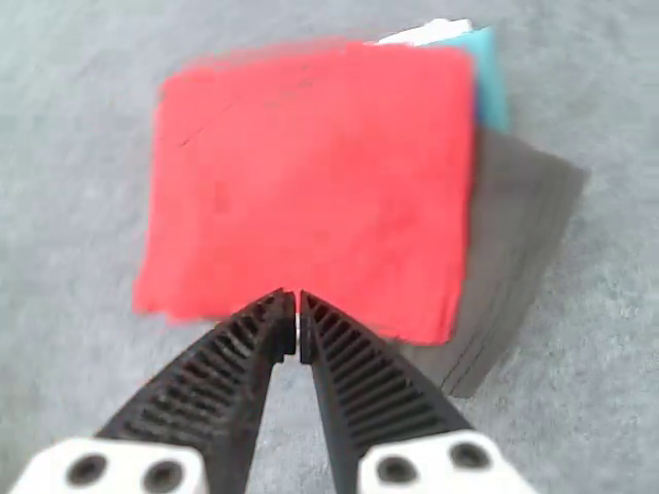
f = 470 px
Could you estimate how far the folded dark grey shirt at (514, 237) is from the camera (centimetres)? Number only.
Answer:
23.6
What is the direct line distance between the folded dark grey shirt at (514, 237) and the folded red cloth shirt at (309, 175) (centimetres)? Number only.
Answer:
10.8
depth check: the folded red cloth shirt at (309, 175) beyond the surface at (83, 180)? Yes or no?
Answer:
No.
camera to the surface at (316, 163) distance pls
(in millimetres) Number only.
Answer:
241
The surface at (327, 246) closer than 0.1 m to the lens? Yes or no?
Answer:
No.
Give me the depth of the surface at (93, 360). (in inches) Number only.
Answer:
11.6
